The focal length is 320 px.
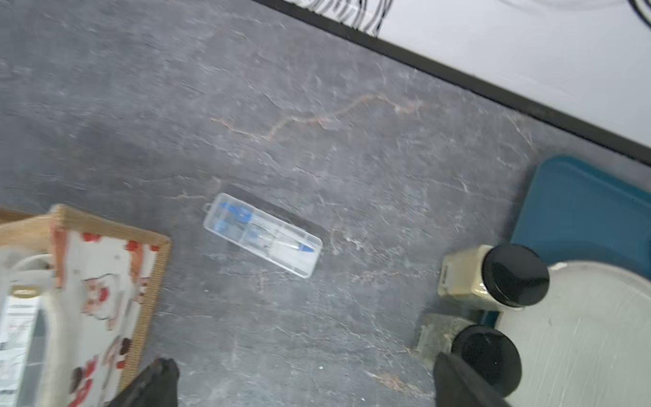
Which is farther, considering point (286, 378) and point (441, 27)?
point (441, 27)

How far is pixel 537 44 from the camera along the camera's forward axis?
14.37 inches

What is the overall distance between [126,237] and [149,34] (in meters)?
0.285

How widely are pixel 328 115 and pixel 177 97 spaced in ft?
0.631

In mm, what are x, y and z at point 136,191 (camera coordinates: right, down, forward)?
(-221, -13, 359)

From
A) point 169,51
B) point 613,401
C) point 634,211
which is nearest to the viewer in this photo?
point 613,401

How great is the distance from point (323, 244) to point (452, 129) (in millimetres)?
202

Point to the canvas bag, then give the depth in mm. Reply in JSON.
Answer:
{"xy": [104, 281], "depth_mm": 245}

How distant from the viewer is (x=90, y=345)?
0.230 meters

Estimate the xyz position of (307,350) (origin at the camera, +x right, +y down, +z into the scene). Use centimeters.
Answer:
(-2.0, 13.6, 32.5)

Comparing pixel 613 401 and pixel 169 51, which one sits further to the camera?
pixel 169 51

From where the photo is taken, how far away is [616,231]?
1.182 feet

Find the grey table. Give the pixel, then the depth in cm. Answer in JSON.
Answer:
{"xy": [303, 52], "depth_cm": 41.2}

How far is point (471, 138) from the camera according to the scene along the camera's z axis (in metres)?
0.389

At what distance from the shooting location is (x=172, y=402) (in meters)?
0.093

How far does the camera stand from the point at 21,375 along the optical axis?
0.730 ft

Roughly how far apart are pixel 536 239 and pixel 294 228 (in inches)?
10.05

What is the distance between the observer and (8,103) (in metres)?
0.382

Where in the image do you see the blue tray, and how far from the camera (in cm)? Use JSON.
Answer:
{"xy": [601, 210], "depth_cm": 36.4}

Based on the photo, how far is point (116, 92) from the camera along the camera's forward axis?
0.390 m
